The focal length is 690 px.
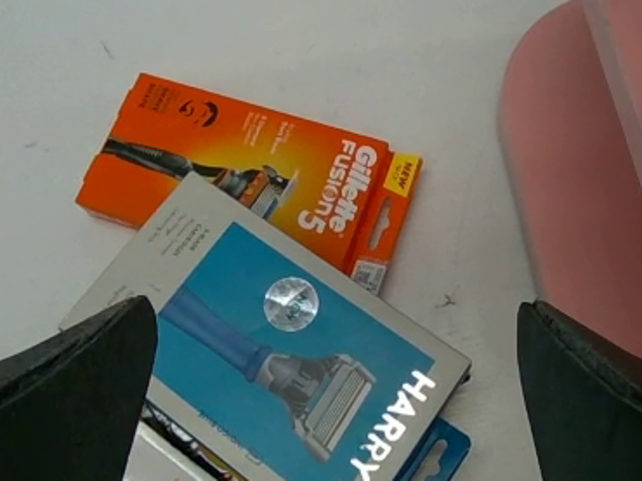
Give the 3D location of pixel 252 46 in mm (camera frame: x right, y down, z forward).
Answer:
(-48, -138, 486)

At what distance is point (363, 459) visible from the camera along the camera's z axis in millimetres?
327

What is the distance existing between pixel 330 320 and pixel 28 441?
0.261m

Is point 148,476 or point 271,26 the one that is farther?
point 271,26

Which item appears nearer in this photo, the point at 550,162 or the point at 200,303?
the point at 200,303

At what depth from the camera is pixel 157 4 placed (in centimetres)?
50.8

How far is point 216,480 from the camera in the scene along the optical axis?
0.346 meters

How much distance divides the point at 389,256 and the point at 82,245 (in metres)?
0.199

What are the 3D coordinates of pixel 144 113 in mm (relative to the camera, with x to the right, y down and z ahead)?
(-113, -82, 447)

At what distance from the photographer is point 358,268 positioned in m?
0.405

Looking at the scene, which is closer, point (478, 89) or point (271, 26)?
point (478, 89)

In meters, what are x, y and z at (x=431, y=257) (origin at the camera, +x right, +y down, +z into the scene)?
(0.068, 0.011, 0.419)

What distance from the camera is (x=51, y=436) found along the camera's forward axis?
0.103 metres

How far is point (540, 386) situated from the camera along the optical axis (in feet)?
0.425

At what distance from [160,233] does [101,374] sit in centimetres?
26.5

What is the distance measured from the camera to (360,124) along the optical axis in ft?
1.496

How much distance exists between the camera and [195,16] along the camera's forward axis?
19.71 inches

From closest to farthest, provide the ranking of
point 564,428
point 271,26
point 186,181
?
point 564,428 < point 186,181 < point 271,26

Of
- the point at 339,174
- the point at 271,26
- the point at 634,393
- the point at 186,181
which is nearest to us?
the point at 634,393

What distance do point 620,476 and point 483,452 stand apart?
0.305 meters

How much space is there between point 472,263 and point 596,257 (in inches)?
2.86

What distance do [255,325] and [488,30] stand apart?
0.882 feet

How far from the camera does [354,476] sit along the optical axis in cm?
32.5
